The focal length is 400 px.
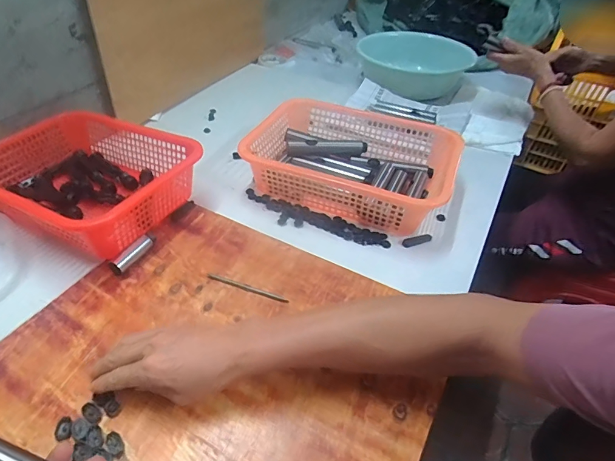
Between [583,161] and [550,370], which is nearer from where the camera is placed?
[550,370]

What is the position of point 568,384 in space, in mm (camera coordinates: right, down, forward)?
(189, 113, 316)

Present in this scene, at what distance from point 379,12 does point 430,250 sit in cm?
121.8

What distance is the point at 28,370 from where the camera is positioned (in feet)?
1.38

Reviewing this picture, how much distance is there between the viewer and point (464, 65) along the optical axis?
1.11 metres

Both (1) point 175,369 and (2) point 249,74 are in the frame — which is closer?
(1) point 175,369

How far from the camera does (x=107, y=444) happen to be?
0.37m

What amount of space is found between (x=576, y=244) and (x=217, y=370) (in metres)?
0.86

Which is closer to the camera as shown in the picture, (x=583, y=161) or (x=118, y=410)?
(x=118, y=410)

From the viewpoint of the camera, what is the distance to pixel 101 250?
1.732 ft

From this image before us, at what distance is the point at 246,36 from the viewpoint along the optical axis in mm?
1190

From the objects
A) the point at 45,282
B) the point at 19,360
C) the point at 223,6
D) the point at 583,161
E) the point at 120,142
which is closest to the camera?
the point at 19,360

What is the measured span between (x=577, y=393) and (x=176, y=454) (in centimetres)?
34.1

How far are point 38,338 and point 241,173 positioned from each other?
428mm

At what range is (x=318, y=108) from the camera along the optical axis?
79.4cm

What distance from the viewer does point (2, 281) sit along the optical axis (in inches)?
20.55

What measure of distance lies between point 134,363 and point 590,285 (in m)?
1.01

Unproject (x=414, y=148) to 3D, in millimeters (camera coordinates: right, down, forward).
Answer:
(203, -157, 801)

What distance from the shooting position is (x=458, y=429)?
1.09m

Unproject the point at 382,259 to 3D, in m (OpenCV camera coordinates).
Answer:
(0.112, 0.045, 0.631)

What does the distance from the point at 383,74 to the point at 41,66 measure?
0.78m

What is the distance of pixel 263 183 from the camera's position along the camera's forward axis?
0.69 metres

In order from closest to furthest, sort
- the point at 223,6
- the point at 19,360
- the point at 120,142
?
the point at 19,360 → the point at 120,142 → the point at 223,6
